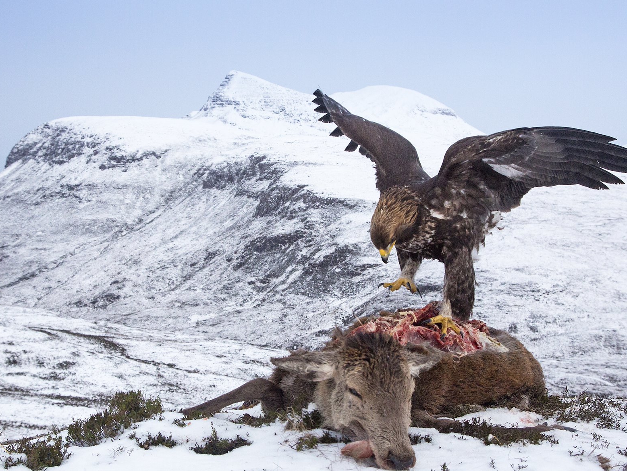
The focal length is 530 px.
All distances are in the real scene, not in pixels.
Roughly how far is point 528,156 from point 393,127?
55851 mm

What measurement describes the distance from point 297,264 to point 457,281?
64.9ft

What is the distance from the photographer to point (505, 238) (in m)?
24.7

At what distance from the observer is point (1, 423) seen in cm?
1260

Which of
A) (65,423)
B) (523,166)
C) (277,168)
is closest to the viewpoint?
(523,166)

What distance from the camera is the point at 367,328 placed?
599 centimetres

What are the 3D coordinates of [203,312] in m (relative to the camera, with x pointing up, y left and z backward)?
(-3.90, 5.59, -27.01)

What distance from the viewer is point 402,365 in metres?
4.74

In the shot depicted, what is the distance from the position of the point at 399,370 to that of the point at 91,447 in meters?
3.01

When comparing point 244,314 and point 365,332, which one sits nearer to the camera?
point 365,332

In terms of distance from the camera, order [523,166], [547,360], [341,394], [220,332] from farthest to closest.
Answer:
[220,332] → [547,360] → [523,166] → [341,394]

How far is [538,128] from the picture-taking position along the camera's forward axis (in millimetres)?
7126

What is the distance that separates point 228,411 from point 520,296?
15379 mm

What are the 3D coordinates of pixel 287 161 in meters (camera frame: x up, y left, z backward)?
(5.40, 1.93, -38.89)

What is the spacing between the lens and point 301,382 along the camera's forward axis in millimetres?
6315

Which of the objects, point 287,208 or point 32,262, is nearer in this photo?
point 287,208

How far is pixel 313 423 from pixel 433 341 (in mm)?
1701

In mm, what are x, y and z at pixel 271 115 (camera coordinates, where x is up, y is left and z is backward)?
(17420, 6083, -77695)

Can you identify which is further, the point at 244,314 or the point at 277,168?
the point at 277,168

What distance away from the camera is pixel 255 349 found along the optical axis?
814 inches

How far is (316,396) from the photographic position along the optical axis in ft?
17.8

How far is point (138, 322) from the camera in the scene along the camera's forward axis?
1091 inches

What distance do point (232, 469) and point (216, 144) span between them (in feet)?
159
